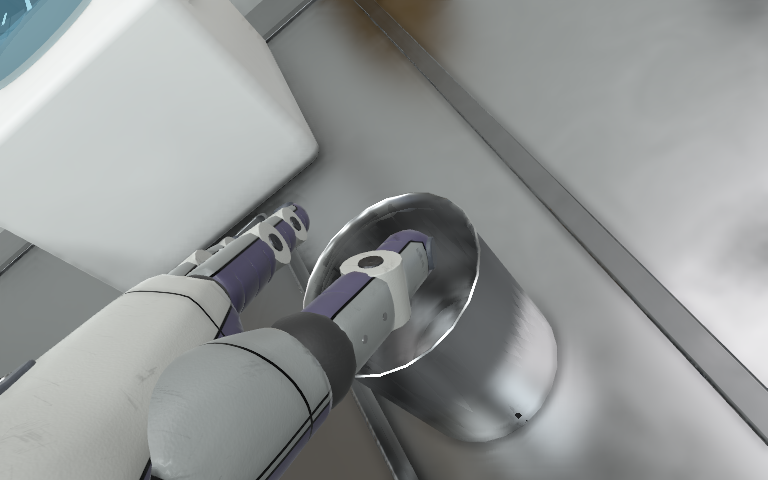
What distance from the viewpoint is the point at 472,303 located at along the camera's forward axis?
0.26m

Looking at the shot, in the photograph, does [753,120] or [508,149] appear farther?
[508,149]

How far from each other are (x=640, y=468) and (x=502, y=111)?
0.956 feet

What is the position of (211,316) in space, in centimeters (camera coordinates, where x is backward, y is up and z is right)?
(-12.4, -1.6, -3.7)

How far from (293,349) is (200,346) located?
0.058ft

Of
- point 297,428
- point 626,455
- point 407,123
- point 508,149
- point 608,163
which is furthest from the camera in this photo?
point 407,123

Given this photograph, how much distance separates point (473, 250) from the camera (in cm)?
34.0

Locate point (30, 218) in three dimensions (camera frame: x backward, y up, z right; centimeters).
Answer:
(-51.5, 1.9, -31.4)

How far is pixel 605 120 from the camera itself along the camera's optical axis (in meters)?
0.42

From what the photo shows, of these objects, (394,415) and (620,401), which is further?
(394,415)

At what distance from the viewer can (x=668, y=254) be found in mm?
340

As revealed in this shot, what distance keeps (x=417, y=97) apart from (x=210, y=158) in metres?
0.20

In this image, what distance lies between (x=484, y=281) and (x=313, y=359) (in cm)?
16.6

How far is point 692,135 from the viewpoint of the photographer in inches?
14.65

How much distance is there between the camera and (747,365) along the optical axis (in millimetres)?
288

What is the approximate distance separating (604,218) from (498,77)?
0.19 meters

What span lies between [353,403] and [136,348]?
1.034 feet

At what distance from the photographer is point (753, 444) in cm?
27.0

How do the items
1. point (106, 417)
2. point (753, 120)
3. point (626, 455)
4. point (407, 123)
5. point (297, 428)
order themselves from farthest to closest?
1. point (407, 123)
2. point (753, 120)
3. point (626, 455)
4. point (297, 428)
5. point (106, 417)

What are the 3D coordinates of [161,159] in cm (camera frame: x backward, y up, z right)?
(-52.3, 7.2, -20.0)

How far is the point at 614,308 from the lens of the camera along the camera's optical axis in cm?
34.0

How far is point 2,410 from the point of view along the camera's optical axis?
0.08 metres
